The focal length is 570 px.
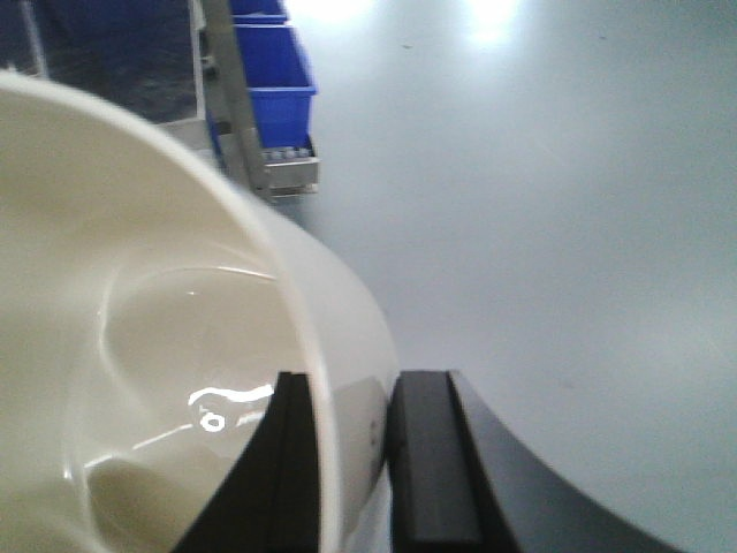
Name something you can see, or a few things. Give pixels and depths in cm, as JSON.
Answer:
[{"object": "white bin", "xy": [174, 347], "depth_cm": 17.1}]

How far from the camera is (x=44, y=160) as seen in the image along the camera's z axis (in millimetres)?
130

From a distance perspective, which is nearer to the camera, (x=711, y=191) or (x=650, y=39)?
(x=711, y=191)

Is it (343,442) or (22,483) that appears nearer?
(343,442)

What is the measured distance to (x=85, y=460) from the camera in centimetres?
16.2

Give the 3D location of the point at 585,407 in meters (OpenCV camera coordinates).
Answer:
(0.458, 0.318, 1.223)

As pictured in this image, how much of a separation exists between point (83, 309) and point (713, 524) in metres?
1.289

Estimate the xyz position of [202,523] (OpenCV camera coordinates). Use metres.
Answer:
(-0.021, 0.034, 0.073)

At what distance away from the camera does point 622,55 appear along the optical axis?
79.59 inches

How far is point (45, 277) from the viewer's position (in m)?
0.157

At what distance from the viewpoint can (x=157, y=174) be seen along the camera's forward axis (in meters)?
0.132

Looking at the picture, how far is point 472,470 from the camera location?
0.088 m

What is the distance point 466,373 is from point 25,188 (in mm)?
1184

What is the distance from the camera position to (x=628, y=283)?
4.652 ft

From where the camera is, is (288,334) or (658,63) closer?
(288,334)

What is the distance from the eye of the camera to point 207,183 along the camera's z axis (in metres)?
0.121

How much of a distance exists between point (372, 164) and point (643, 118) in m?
0.872

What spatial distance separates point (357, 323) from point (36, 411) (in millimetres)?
101
